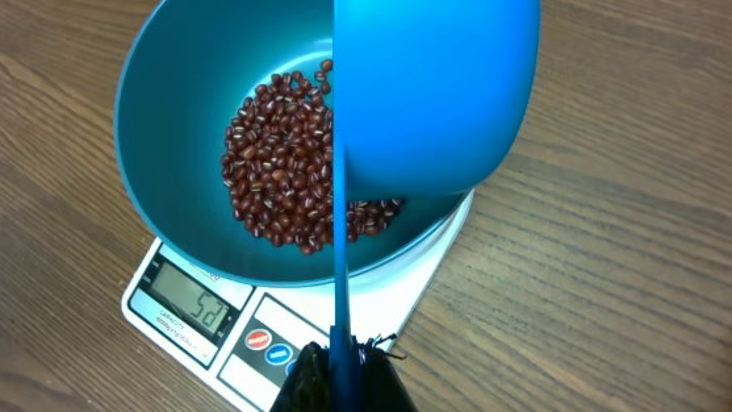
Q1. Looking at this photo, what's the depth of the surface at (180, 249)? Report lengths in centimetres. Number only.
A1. 16.3

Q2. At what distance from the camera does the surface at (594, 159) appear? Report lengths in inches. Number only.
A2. 10.1

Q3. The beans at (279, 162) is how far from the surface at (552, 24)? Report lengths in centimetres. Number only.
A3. 20.4

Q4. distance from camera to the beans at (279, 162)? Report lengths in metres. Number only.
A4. 0.227

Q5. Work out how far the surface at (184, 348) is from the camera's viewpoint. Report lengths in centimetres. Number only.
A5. 24.1

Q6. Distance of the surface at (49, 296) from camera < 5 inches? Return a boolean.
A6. false

